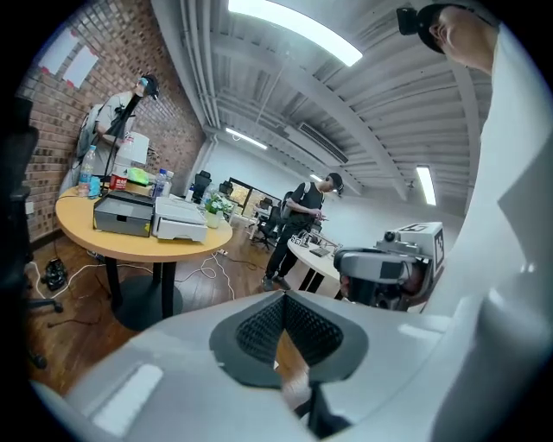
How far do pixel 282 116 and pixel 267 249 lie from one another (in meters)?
2.930

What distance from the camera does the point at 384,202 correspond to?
322.7cm

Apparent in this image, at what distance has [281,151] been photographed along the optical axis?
3.983 meters

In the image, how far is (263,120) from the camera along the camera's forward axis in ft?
7.587

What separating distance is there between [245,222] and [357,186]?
384.2 centimetres

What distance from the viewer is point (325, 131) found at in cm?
235.0

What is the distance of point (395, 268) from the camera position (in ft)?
0.347

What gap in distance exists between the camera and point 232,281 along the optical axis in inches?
55.10

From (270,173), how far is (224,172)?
151.4 cm

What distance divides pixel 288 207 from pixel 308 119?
205.7 centimetres

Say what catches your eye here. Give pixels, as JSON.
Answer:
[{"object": "grey box", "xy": [123, 213]}]

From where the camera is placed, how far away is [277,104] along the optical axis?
2.033m

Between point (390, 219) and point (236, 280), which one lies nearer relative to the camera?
point (236, 280)

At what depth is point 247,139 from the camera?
3.040 meters

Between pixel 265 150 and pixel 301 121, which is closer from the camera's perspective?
pixel 301 121

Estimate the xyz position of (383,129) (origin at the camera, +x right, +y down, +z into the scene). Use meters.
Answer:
(1.728, -1.567, 1.550)

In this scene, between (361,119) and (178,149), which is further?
(178,149)

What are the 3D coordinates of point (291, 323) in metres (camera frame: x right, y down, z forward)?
(0.010, 0.082, 0.091)
